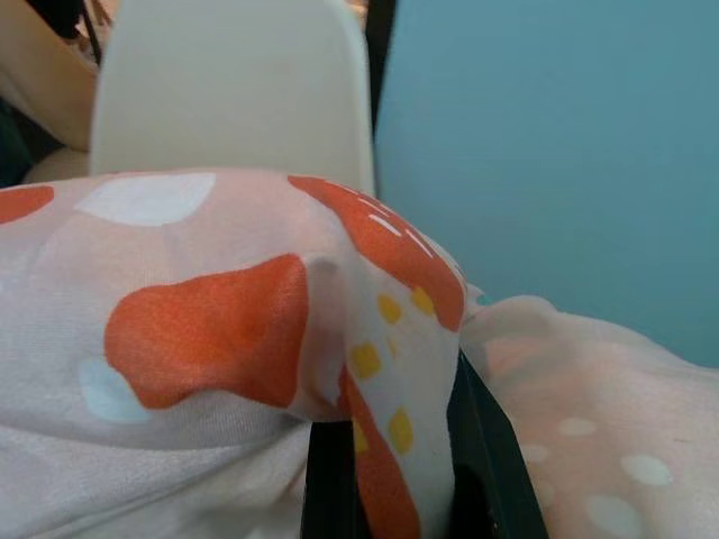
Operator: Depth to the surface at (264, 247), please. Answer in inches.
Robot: 2.5 in
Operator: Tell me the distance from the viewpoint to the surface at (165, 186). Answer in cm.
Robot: 7.4 cm
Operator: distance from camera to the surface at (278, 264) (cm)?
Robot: 6.1 cm
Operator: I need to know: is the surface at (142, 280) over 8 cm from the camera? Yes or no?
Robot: no
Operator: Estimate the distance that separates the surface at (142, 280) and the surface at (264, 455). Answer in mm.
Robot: 39 mm
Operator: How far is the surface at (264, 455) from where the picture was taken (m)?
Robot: 0.081 m
